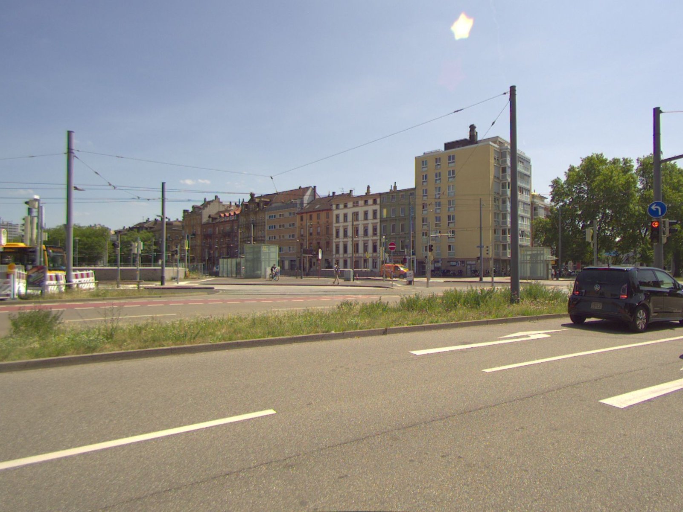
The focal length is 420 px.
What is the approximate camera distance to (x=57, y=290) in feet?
63.7

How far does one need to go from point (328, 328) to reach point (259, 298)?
997 centimetres

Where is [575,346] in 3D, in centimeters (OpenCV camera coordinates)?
(412, 153, 718)

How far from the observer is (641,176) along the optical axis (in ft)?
223

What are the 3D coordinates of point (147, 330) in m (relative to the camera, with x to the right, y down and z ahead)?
(-3.64, 1.35, 8.12)

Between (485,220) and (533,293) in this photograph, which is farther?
(485,220)

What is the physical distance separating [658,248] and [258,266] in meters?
62.2

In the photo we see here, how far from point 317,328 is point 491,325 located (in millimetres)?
4176

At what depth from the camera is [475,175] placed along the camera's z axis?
73.8 meters

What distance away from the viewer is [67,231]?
19.6 metres

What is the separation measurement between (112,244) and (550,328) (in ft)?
93.6

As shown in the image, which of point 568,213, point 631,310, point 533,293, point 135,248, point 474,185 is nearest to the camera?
point 631,310

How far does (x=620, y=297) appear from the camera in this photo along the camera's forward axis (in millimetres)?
9189

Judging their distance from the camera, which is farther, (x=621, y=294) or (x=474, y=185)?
(x=474, y=185)

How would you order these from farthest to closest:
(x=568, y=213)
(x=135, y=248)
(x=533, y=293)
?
1. (x=568, y=213)
2. (x=135, y=248)
3. (x=533, y=293)

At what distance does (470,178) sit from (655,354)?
71.8m

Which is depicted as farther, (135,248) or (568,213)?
(568,213)

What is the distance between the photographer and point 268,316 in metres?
9.75

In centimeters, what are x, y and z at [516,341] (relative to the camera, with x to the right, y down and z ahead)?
(323, 152, 757)

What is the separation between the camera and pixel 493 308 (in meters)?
11.3

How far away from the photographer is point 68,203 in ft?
64.3

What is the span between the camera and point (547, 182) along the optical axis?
74.0m

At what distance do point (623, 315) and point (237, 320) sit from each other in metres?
8.59
